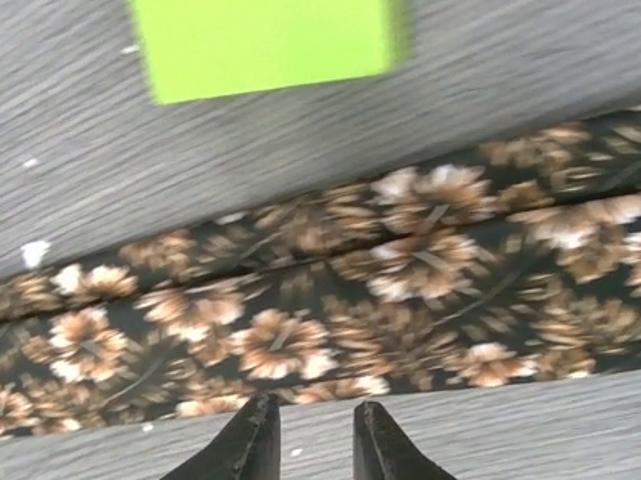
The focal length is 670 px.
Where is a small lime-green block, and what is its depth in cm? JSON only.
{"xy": [252, 23], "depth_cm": 12.6}
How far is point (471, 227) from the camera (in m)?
0.153
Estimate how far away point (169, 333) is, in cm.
18.1
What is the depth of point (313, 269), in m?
0.166
